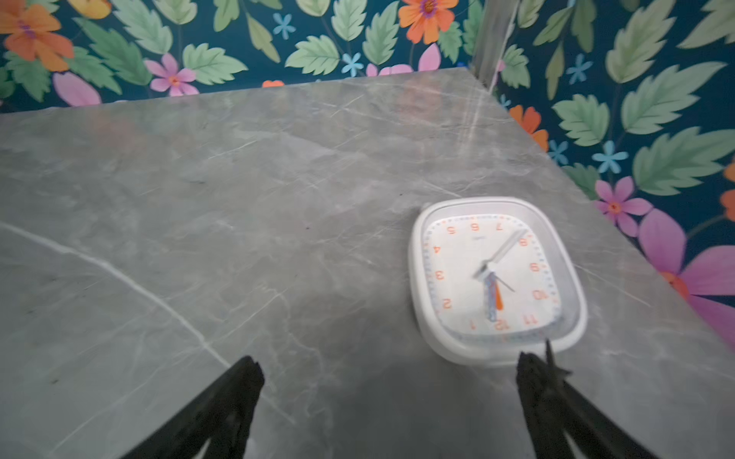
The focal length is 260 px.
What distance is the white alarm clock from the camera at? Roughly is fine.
Approx. 15 cm
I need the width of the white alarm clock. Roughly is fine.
Approx. 9 cm
